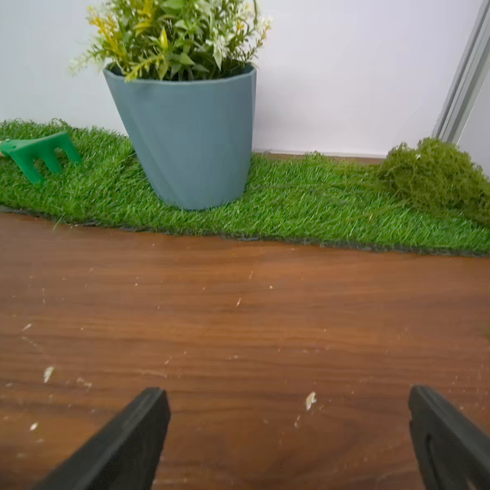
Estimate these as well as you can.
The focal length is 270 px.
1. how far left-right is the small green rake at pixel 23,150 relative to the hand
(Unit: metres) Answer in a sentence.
To be in line with the small green rake at pixel 23,150, the fingertips should slide 0.286 metres to the left.
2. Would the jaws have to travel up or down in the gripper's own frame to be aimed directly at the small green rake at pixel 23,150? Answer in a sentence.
To aim directly at the small green rake at pixel 23,150, the end effector must shift, in its own frame, up.
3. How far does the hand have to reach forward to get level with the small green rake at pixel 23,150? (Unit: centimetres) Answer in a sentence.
Along where the gripper points, the separation between its tips and the small green rake at pixel 23,150 is 25.2 centimetres.
